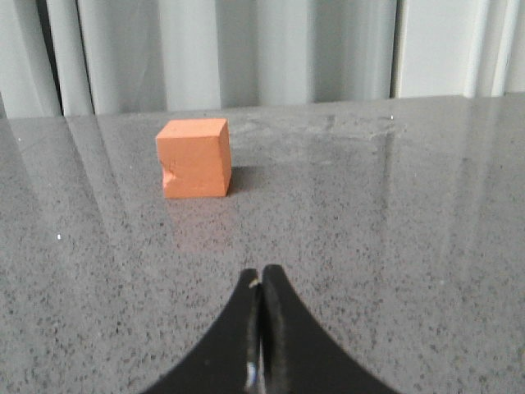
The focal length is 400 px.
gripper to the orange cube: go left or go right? left
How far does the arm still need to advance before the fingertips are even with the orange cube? 26.2 cm
